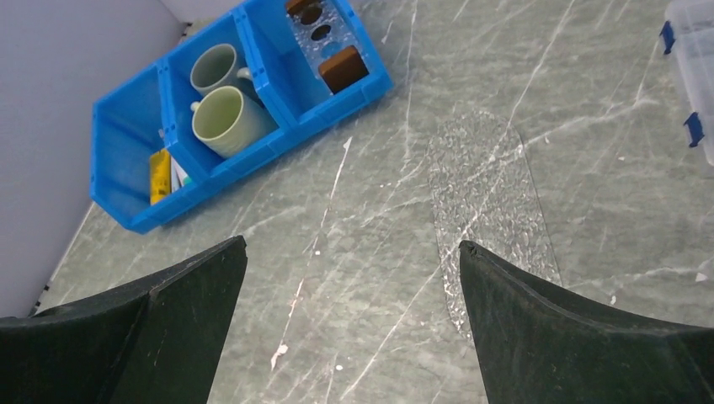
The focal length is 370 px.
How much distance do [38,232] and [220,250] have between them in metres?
0.789

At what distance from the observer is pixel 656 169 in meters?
0.376

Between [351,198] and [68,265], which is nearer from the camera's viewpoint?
[351,198]

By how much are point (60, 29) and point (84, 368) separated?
0.858m

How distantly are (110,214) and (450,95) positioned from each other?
523 millimetres

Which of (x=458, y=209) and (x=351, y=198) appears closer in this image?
(x=458, y=209)

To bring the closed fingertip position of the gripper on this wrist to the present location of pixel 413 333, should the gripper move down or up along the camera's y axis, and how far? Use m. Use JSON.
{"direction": "down", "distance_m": 0.128}

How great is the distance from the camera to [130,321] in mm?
77

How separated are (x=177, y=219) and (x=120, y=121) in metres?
0.215

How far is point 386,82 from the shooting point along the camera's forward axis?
49.8 cm

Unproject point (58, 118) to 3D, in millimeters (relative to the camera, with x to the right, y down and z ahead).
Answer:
(-576, -155, 681)

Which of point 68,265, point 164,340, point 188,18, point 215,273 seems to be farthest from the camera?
point 188,18

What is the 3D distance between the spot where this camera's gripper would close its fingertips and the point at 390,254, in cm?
30.2

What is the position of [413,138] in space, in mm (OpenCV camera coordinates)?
(68, -84, 496)

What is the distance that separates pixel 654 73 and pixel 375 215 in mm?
363

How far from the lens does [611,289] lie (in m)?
0.350

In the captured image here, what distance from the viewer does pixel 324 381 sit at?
1.361 ft

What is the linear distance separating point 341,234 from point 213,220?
225 millimetres

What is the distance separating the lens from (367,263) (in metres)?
0.451

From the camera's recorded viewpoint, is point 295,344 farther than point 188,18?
No

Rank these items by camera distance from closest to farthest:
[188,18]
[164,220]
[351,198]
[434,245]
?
[434,245] → [351,198] → [164,220] → [188,18]

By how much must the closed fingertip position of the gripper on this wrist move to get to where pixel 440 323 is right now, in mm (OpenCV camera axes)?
(89, 115, 245)

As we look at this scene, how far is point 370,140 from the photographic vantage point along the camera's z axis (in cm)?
52.2

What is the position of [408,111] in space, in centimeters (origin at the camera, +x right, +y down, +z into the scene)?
(6.4, -12.6, 51.6)

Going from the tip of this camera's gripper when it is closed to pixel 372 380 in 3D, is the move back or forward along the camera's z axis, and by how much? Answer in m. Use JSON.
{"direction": "forward", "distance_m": 0.248}

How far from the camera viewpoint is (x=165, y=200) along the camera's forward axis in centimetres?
54.6

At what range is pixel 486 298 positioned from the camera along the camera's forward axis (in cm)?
11.3
